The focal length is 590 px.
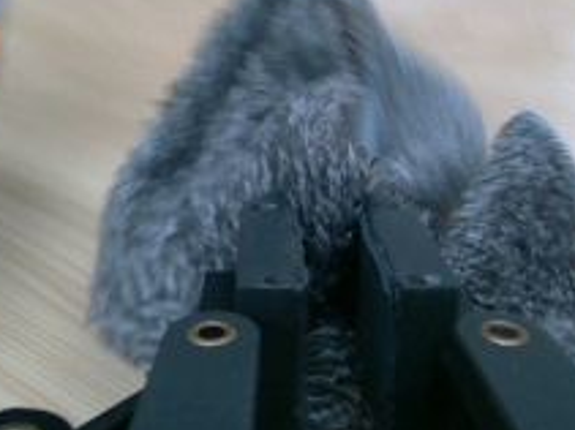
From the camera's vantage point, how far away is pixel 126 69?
0.247 m

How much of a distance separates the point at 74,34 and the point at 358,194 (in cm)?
21.6

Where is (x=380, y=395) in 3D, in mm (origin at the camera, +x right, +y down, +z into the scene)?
(12, 24, 80)

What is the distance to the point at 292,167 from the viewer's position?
108mm

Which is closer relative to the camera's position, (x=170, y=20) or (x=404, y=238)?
(x=404, y=238)

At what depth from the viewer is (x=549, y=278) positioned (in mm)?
136

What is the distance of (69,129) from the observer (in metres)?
0.230

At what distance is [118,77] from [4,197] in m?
0.068

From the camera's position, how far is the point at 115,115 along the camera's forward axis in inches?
9.10

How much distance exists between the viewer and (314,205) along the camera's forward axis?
102 millimetres

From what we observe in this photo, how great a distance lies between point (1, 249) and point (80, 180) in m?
0.035

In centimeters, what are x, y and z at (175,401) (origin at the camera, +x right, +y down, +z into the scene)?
(-1.1, 1.8, 5.8)

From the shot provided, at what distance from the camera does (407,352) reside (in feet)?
0.246

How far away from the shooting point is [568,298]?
134 millimetres

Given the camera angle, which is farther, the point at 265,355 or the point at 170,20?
the point at 170,20

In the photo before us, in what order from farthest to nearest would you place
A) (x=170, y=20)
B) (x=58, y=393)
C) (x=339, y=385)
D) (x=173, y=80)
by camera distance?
(x=170, y=20)
(x=173, y=80)
(x=58, y=393)
(x=339, y=385)

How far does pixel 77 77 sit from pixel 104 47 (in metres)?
0.021

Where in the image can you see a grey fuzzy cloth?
(312, 83)
